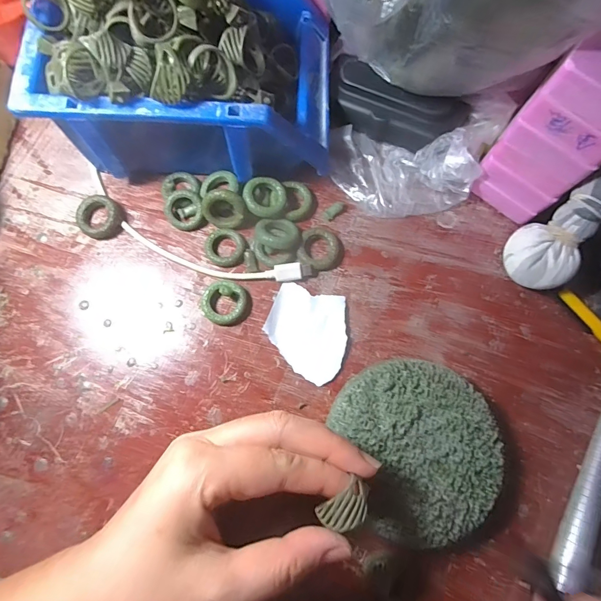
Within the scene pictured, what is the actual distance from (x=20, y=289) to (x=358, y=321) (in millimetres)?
235

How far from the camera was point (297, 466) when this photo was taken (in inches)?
7.12

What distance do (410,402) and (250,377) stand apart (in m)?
0.103

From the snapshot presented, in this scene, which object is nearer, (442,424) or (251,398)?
(442,424)

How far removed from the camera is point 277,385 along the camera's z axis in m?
0.258

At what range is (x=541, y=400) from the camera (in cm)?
26.2

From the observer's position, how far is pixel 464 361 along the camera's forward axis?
0.265 m

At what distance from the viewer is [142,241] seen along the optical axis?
27.9 centimetres

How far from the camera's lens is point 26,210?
0.931 feet

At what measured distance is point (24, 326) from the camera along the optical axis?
262mm

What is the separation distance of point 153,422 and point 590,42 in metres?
0.323

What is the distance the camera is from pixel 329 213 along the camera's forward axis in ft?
0.932

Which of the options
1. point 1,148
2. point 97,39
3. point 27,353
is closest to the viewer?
point 97,39

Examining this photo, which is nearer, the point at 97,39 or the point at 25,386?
the point at 97,39

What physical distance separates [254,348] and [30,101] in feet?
0.624

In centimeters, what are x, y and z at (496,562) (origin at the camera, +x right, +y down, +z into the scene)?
(12.0, 16.0, 23.7)

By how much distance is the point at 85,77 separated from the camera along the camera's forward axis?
0.717 feet

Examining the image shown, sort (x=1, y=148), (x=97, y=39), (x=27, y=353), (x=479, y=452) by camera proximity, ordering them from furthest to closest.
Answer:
(x=1, y=148)
(x=27, y=353)
(x=479, y=452)
(x=97, y=39)

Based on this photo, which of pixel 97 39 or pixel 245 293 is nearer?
pixel 97 39

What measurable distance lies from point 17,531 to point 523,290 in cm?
36.3

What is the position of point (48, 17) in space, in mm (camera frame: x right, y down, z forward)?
(-150, -168, 231)

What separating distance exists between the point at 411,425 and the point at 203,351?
0.140m

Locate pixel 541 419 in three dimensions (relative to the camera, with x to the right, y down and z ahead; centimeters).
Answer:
(16.1, 8.0, 25.9)
